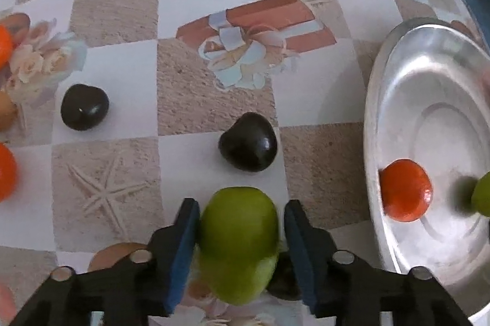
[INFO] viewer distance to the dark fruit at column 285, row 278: 4.5 inches
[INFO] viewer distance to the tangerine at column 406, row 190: 4.9 inches
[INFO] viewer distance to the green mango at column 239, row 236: 4.0 inches
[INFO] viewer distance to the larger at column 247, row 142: 5.0 inches
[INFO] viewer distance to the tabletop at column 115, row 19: 6.1 inches
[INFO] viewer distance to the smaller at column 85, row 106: 4.8 inches
